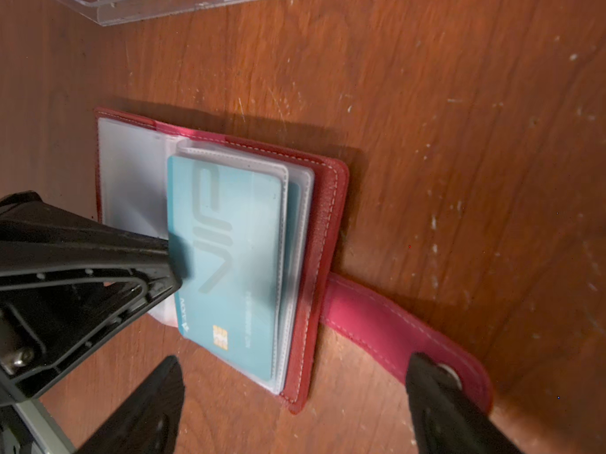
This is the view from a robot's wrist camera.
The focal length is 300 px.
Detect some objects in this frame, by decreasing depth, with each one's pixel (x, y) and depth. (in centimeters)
1. light blue card: [224, 222], 11.2 cm
2. red card holder: [331, 175], 10.8 cm

